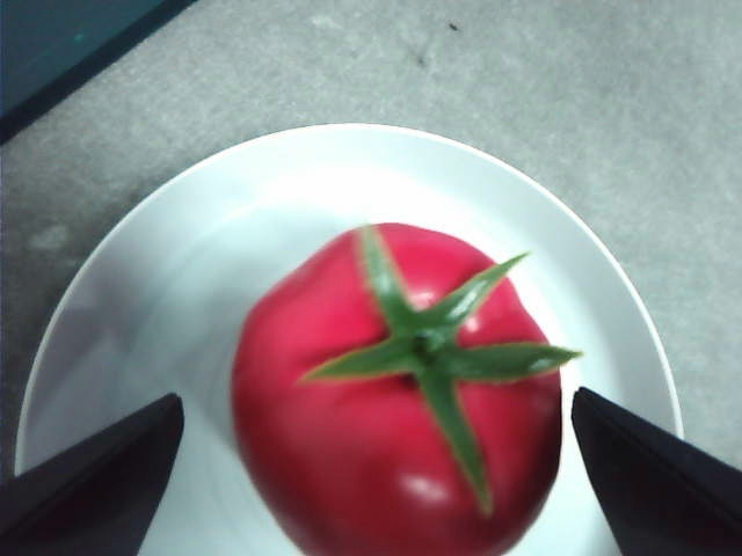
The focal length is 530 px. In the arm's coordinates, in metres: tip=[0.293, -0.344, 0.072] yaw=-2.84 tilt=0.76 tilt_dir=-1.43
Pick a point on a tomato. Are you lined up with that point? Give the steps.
Tomato: at (395, 395)
Where the gripper would land if it went straight down: (384, 405)
Error right in the picture ≈ -0.002 m
Error up in the picture ≈ -0.003 m
Picture right, in the arm's axes = (cos(yaw), sin(yaw)) = (cos(-2.84), sin(-2.84)) = (-0.955, -0.297)
Picture up, in the arm's axes = (-sin(yaw), cos(yaw)) = (0.297, -0.955)
Move = error right × picture right + error up × picture up = -0.002 × (-0.955, -0.297) + (-0.003) × (0.297, -0.955) = (0.001, 0.003) m
New position = tip + move = (0.293, -0.344) + (0.001, 0.003) = (0.294, -0.341) m
Distance to move = √(0.001² + 0.003²) = 0.003 m
Lined up (within 0.02 m)? 0.003 < 0.02, so yes
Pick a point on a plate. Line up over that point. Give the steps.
Plate: at (174, 265)
Where the gripper would land if it went straight down: (384, 405)
Error right in the picture ≈ -0.060 m
Error up in the picture ≈ 0.047 m
Picture right, in the arm's axes = (cos(yaw), sin(yaw)) = (cos(-2.84), sin(-2.84)) = (-0.955, -0.297)
Picture up, in the arm's axes = (-sin(yaw), cos(yaw)) = (0.297, -0.955)
Move = error right × picture right + error up × picture up = -0.060 × (-0.955, -0.297) + 0.047 × (0.297, -0.955) = (0.071, -0.027) m
New position = tip + move = (0.293, -0.344) + (0.071, -0.027) = (0.364, -0.371) m
Distance to move = √(0.071² + (-0.027)²) = 0.076 m
Lined up before the move (within 0.02 m)? 0.076 ≥ 0.02, so no
